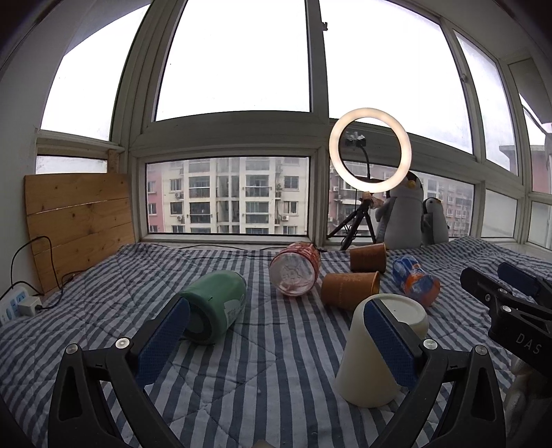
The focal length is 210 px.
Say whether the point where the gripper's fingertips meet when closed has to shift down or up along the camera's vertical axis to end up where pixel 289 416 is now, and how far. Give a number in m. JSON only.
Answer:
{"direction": "down", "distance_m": 0.121}

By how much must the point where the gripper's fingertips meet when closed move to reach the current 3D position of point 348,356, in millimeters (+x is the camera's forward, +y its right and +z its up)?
(22, 61, -68)

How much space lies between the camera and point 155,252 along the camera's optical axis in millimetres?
529

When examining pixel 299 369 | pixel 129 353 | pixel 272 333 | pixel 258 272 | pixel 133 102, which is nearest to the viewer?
pixel 129 353

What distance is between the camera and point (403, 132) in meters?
0.44

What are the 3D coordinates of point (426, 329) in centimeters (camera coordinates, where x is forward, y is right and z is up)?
(12.5, 11.8, -7.5)

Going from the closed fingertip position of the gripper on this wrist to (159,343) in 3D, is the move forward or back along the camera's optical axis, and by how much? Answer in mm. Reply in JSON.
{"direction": "back", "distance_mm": 60}

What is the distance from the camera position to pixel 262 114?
23.82 inches

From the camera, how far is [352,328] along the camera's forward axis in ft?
0.51

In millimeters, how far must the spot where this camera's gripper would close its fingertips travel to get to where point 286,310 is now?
201

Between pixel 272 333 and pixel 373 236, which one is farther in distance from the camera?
pixel 373 236

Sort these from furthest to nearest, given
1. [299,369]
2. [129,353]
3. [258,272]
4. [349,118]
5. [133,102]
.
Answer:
[133,102] → [349,118] → [258,272] → [299,369] → [129,353]

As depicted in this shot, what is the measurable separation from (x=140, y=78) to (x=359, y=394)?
3.471 feet

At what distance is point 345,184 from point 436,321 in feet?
1.83

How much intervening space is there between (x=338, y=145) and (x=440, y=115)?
636 millimetres

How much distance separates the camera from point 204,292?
0.23 m

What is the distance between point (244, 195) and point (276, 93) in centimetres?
38.3

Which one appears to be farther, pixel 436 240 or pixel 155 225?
pixel 155 225

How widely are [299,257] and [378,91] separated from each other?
77.0cm

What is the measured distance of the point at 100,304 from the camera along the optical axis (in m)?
0.25

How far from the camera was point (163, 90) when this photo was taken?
1.934 ft

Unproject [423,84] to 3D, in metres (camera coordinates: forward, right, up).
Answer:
(0.609, 0.671, 0.688)

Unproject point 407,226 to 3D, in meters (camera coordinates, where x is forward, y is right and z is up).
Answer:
(0.613, 0.434, 0.028)

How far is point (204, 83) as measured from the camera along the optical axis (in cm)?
59.3

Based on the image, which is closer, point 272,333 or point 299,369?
point 299,369

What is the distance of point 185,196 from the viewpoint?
2.353 ft

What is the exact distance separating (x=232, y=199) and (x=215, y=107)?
1.113 ft
